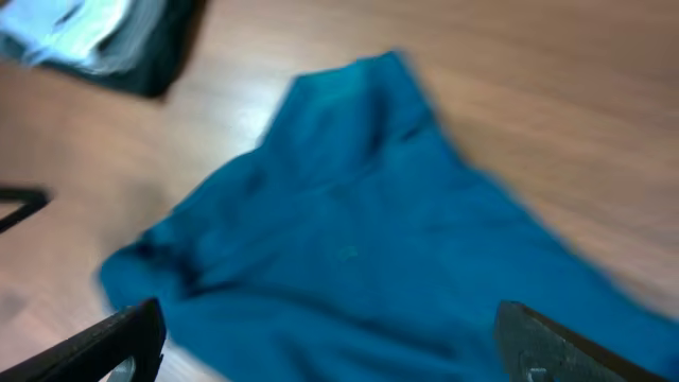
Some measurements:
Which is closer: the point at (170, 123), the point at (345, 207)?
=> The point at (345, 207)
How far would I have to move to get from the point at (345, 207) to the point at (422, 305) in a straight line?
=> Approximately 121 millimetres
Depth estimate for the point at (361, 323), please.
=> Approximately 341 millimetres
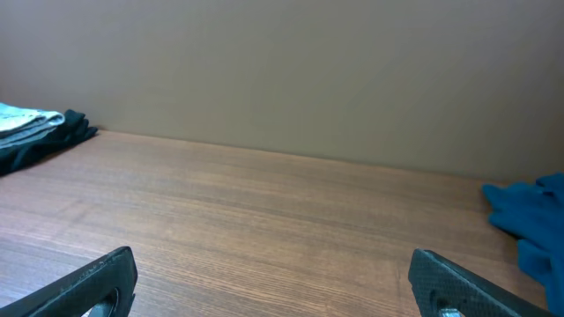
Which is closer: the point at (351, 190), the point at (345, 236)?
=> The point at (345, 236)
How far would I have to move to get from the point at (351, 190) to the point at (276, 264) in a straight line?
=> Approximately 219 millimetres
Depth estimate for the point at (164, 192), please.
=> Approximately 478 millimetres
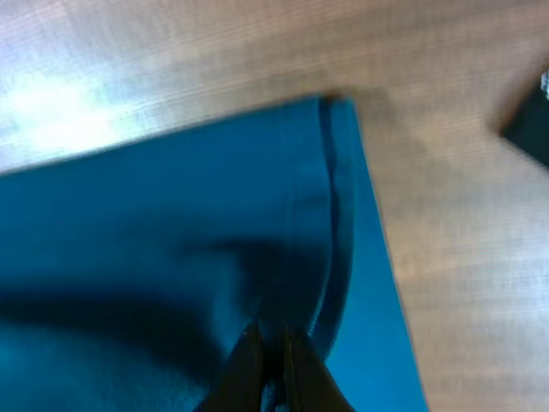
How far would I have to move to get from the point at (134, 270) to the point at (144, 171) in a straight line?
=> Approximately 70 millimetres
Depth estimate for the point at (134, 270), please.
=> Approximately 258 millimetres
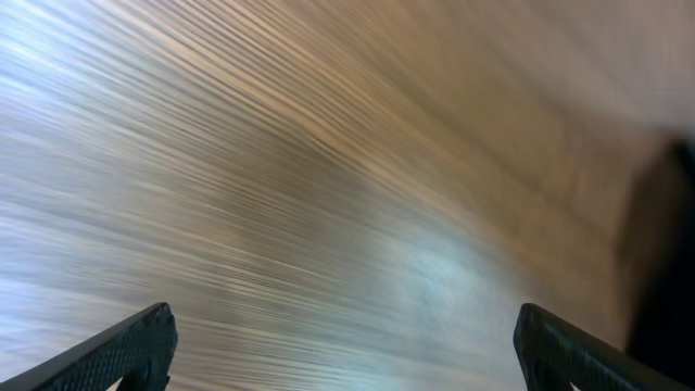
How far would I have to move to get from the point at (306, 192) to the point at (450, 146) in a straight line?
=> Approximately 89 millimetres
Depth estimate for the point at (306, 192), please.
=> Approximately 171 millimetres
